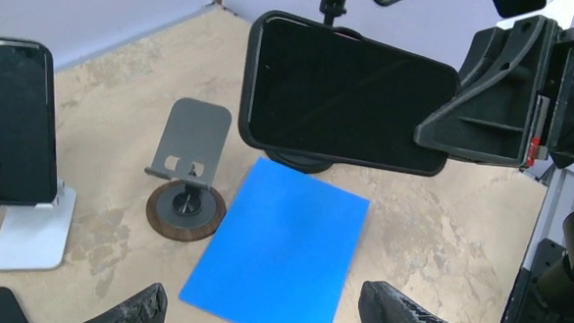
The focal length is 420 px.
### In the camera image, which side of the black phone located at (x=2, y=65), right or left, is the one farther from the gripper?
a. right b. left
b

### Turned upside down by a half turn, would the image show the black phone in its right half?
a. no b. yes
b

